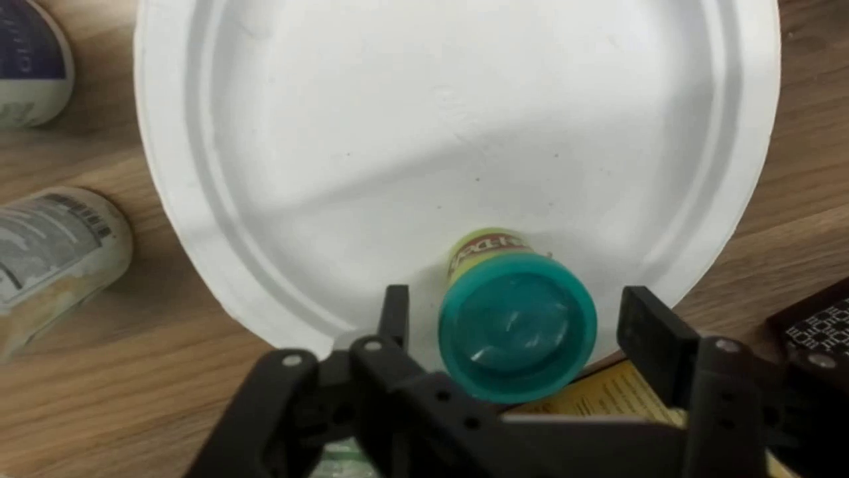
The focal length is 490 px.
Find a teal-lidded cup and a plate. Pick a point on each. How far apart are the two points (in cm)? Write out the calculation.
Teal-lidded cup: at (517, 311), depth ≈ 15.3 cm
Plate: at (369, 127), depth ≈ 18.2 cm
Gap in the image plane ≈ 8.2 cm
Depth gap = 18.2 − 15.3 = 2.9 cm
Distance = √(gap in the image plane² + depth gap²) = √(8.2² + 2.9²) = 8.7 cm
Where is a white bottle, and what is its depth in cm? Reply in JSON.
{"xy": [36, 60], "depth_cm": 15.3}
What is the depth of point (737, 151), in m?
0.177
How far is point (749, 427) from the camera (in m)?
0.085
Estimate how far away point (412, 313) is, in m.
0.207
